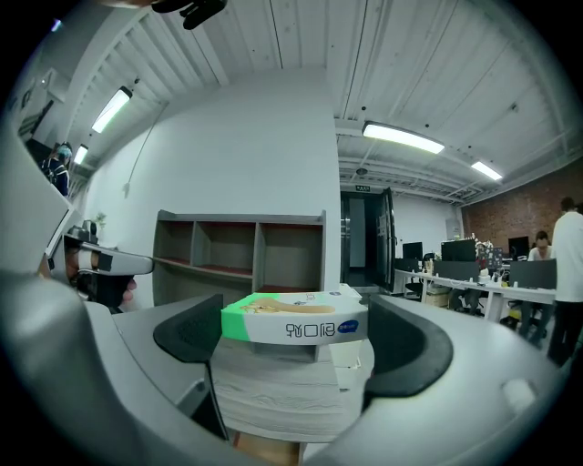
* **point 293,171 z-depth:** 66 cm.
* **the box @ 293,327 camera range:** 7 cm.
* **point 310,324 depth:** 7 cm.
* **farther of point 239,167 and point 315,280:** Point 239,167.
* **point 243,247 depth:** 64 cm.
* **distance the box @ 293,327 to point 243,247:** 61 cm.
